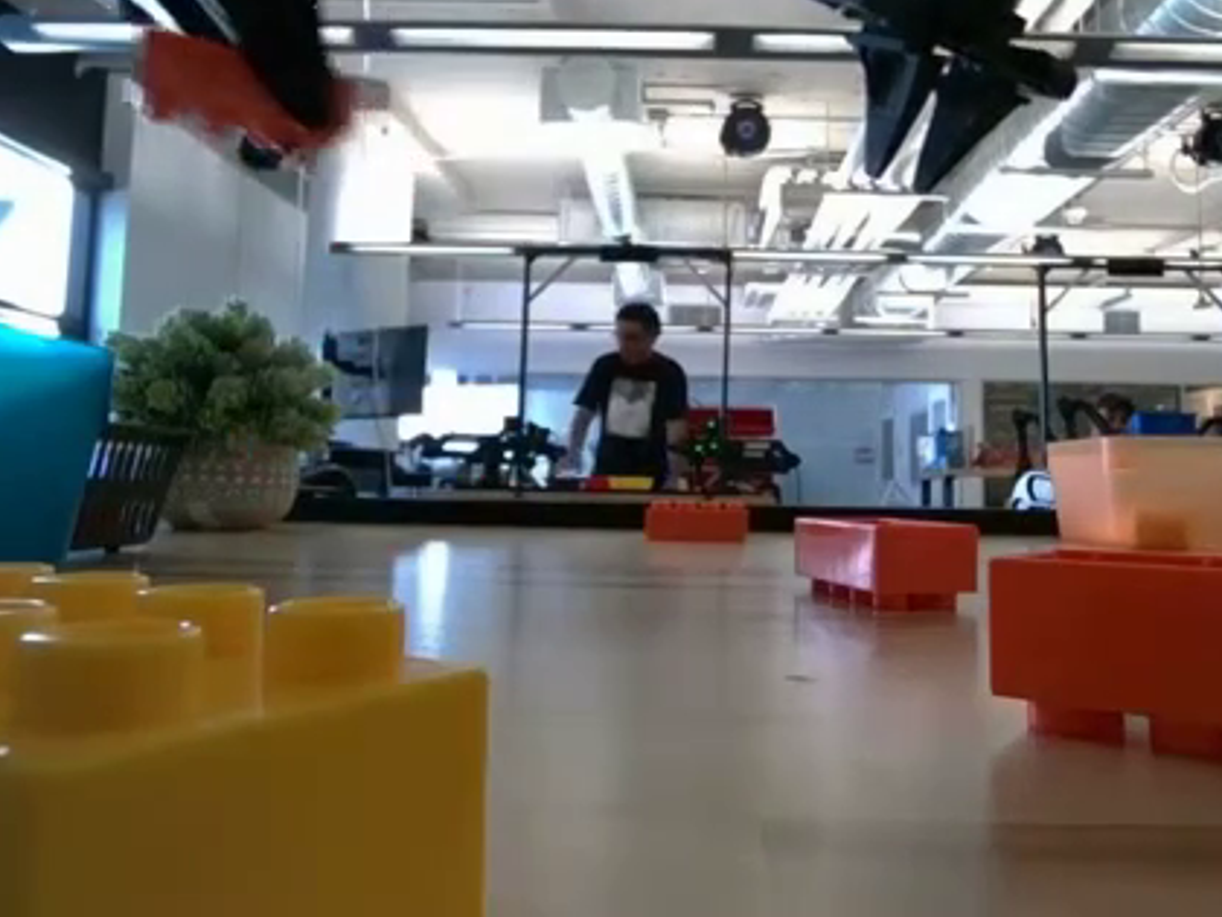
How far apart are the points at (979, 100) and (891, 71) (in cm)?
5.9
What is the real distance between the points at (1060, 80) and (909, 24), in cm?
13.3
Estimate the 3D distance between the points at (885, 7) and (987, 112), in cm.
11.1
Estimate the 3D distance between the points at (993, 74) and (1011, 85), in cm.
1.7
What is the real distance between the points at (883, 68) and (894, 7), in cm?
6.3
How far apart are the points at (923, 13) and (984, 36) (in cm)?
8.3
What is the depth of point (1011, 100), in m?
0.542
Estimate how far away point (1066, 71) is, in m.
0.554
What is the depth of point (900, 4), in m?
0.467
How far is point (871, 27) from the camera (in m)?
0.512
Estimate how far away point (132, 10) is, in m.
0.365
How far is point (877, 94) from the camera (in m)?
0.532
